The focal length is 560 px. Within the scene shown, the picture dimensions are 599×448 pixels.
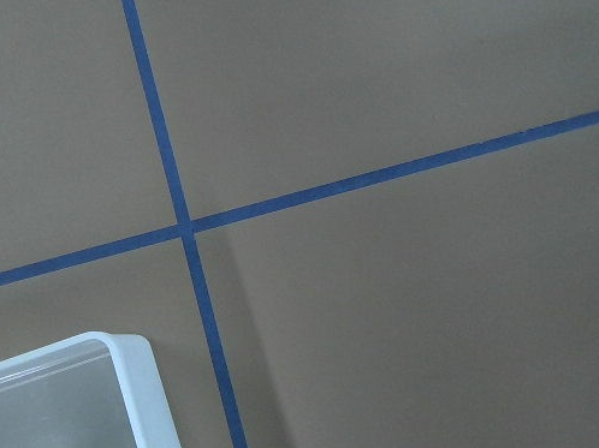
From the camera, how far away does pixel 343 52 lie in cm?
43.7

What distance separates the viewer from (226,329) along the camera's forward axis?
41.4 centimetres

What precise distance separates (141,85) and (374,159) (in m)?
0.190

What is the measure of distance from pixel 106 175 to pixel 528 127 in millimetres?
324

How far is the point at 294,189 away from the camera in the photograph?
0.425 meters

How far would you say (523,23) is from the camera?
441 mm

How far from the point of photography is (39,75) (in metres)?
0.434

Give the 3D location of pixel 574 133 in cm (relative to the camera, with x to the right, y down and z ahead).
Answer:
(20.8, -6.8, 43.2)

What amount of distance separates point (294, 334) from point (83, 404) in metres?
0.164

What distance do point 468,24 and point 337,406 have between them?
308mm

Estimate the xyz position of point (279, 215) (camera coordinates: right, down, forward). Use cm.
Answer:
(-1.5, -0.6, 42.3)

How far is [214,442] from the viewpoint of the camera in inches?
15.93

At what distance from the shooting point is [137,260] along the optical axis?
0.418m

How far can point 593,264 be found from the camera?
0.421 m

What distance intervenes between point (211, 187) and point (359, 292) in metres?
0.137

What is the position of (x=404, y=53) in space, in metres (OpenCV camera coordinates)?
(0.081, -0.133, 0.438)

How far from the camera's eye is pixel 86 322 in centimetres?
41.3

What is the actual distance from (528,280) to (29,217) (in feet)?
1.242
